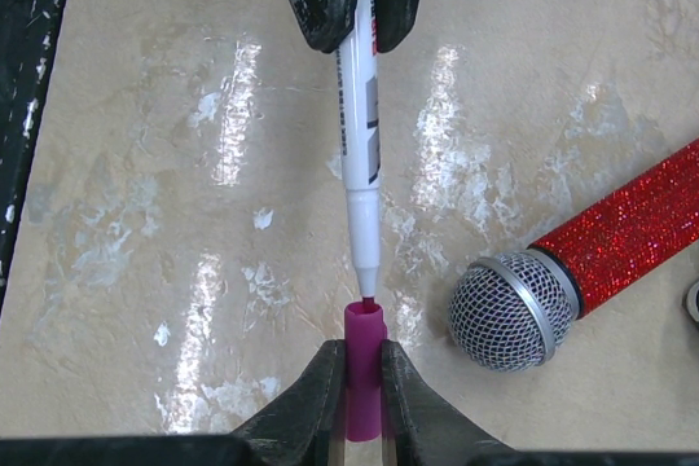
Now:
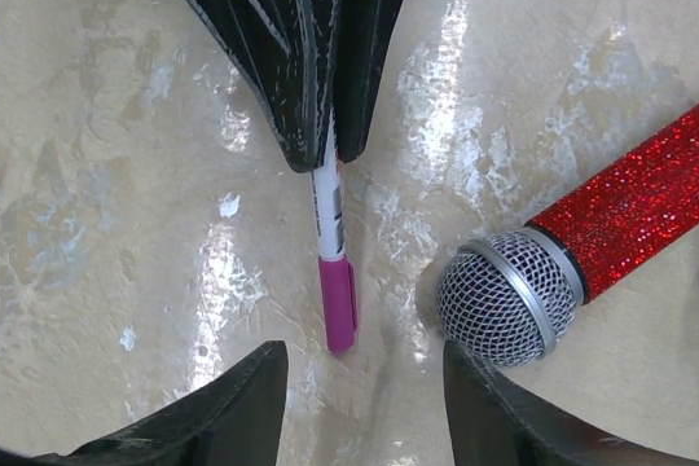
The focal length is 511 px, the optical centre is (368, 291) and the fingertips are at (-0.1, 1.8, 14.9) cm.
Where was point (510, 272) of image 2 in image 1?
[518, 284]
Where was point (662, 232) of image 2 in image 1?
[646, 258]
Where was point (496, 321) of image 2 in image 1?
[504, 327]
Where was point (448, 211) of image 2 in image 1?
[458, 234]
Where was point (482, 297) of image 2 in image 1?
[492, 305]
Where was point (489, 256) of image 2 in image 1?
[499, 271]
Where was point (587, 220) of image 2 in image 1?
[582, 244]
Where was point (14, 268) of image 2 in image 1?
[61, 265]
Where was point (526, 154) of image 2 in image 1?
[527, 188]
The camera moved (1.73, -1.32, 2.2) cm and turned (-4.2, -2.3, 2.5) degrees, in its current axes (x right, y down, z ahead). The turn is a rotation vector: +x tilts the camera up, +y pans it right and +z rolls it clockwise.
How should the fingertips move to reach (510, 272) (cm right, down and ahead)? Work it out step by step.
Same point in image 1: (518, 284)
Lens distortion: small
Without the rotation = (518, 284) rotated by (4.2, 2.3, -2.5) degrees = (540, 239)
Parallax in y = 239 - 272 = -33 px
Pixels from centre = 239 - 291 = -52 px
Depth = (focal length * move down - pixels from centre * move ahead) / parallax = (511 * (-1.32) - (-52) * 2.2) / (-33) = (-674.52 - (-114.4)) / (-33) = -560.12 / (-33) = 17.0 cm
Right of the camera = (x - centre x) * depth / focal length = (510 - 368) * 17.0 / 511 = 4.7 cm
Down from the camera = (y - centre y) * depth / focal length = (272 - 291) * 17.0 / 511 = -0.6 cm
Offset = (right, down, depth) - fingertips = (4.7, -0.6, 17.0) - (-0.1, 1.8, 14.9) = (4.8, -2.4, 2.1) cm
Is that point where the fingertips would close? no
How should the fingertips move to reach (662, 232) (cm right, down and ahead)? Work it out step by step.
Same point in image 1: (646, 258)
Lens distortion: small
Without the rotation = (646, 258) rotated by (4.2, 2.3, -2.5) degrees = (673, 206)
Parallax in y = 206 - 232 = -26 px
Pixels from centre = 206 - 291 = -85 px
Depth = (focal length * move down - pixels from centre * move ahead) / parallax = (511 * (-1.32) - (-85) * 2.2) / (-26) = (-674.52 - (-187)) / (-26) = -487.52 / (-26) = 18.8 cm
Right of the camera = (x - centre x) * depth / focal length = (662 - 368) * 18.8 / 511 = 10.8 cm
Down from the camera = (y - centre y) * depth / focal length = (232 - 291) * 18.8 / 511 = -2.2 cm
Offset = (right, down, depth) - fingertips = (10.8, -2.2, 18.8) - (-0.1, 1.8, 14.9) = (10.9, -4.0, 3.9) cm
Is that point where the fingertips would close? no
